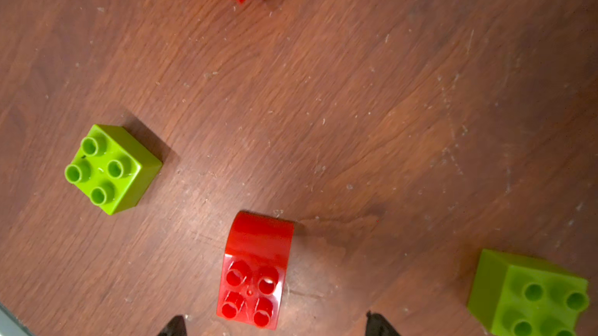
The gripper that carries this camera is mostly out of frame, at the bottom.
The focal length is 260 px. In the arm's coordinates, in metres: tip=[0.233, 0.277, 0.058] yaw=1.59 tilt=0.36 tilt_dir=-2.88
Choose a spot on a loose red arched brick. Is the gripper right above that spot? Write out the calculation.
Loose red arched brick: pixel (255, 273)
Spot straight below the gripper: (286, 289)
Offset right in the image ≈ -0.015 m
Offset up in the image ≈ 0.006 m
Image right, in the arm's axes = (cos(yaw), sin(yaw)) = (cos(1.59), sin(1.59)) = (-0.019, 1.000)
Image up, in the arm's axes = (-sin(yaw), cos(yaw)) = (-1.000, -0.019)
Move = offset right * image right + offset up * image up = -0.015 * (-0.019, 1.000) + 0.006 * (-1.000, -0.019) = (-0.006, -0.015) m
Goal = tip + move = (0.233, 0.277) + (-0.006, -0.015) = (0.227, 0.262) m
Length of the move = sqrt((-0.006)^2 + (-0.015)^2) = 0.016 m
Lined up (within 0.02 m)? 0.016 < 0.02, so yes
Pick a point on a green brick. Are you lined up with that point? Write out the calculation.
Green brick: pixel (113, 168)
Spot straight below the gripper: (286, 289)
Offset right in the image ≈ -0.084 m
Offset up in the image ≈ 0.052 m
Image right, in the arm's axes = (cos(yaw), sin(yaw)) = (cos(1.59), sin(1.59)) = (-0.019, 1.000)
Image up, in the arm's axes = (-sin(yaw), cos(yaw)) = (-1.000, -0.019)
Move = offset right * image right + offset up * image up = -0.084 * (-0.019, 1.000) + 0.052 * (-1.000, -0.019) = (-0.050, -0.085) m
Goal = tip + move = (0.233, 0.277) + (-0.050, -0.085) = (0.183, 0.192) m
Length of the move = sqrt((-0.050)^2 + (-0.085)^2) = 0.099 m
Lined up (within 0.02 m)? 0.099 >= 0.02, so no
